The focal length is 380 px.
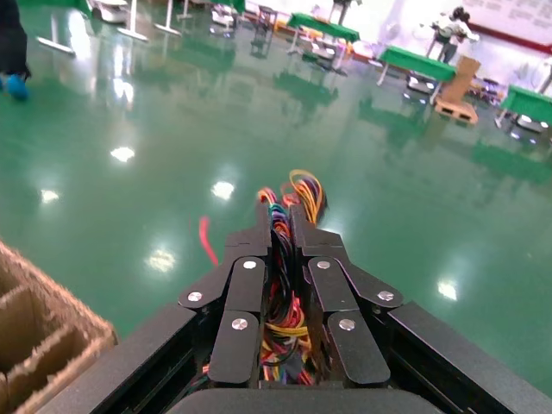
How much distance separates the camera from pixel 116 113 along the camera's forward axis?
3005 millimetres

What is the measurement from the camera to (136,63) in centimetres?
409.5

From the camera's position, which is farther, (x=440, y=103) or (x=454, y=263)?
(x=440, y=103)

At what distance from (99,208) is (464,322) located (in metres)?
2.151

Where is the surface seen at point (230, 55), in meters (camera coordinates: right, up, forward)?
(-0.643, 2.119, 5.253)

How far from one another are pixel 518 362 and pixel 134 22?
571.5 cm

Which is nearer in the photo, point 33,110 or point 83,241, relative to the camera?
point 83,241

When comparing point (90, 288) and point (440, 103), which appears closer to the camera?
point (90, 288)

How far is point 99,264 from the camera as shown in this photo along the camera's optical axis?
1.723 metres

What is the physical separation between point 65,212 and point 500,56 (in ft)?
24.862

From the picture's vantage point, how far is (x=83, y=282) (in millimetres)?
1621

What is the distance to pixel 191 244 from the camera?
6.546 feet

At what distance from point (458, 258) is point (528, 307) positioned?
484 millimetres

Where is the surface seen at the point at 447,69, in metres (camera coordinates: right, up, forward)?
(2.730, 2.206, 6.182)

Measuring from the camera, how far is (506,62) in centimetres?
688.0

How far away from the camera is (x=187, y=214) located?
219.1 cm

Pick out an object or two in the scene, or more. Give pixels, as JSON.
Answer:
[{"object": "wires", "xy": [282, 294]}]

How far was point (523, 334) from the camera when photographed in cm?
220.5
